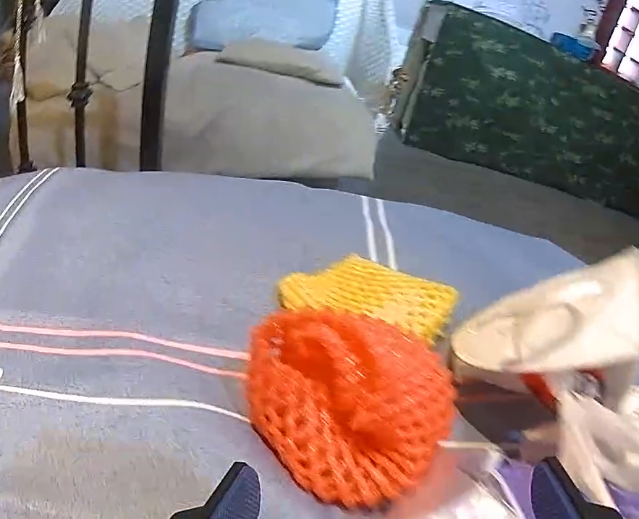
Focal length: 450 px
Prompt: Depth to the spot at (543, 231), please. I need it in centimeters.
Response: 166.8

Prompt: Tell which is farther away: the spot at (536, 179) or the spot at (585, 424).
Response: spot at (536, 179)

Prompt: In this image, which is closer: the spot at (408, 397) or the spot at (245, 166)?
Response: spot at (408, 397)

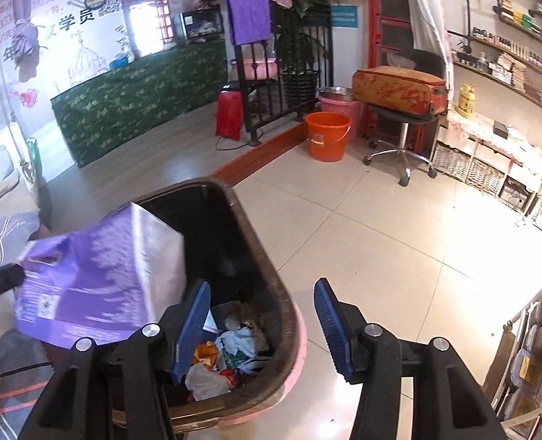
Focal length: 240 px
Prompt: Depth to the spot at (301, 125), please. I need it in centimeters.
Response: 164.3

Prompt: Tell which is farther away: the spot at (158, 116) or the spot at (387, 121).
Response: spot at (158, 116)

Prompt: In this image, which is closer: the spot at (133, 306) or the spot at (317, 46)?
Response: spot at (133, 306)

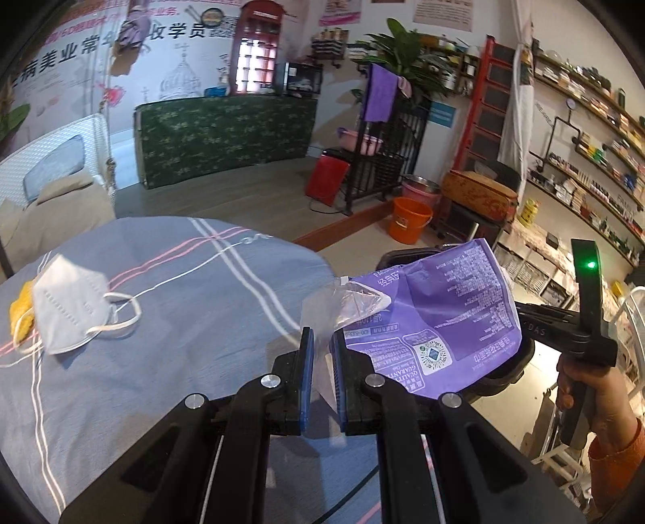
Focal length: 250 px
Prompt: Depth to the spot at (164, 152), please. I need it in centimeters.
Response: 155.4

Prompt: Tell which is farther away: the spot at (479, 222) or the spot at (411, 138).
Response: spot at (411, 138)

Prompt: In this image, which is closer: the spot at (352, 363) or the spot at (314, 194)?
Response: spot at (352, 363)

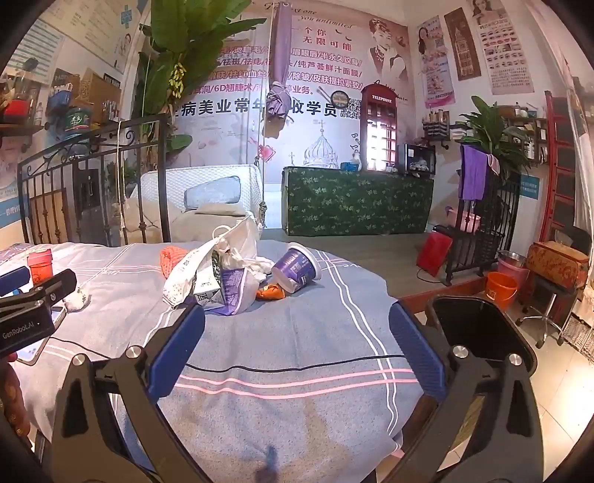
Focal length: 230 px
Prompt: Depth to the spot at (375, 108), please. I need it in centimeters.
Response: 253.3

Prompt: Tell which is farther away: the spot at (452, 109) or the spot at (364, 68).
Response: spot at (364, 68)

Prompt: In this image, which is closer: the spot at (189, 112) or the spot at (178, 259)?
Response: spot at (178, 259)

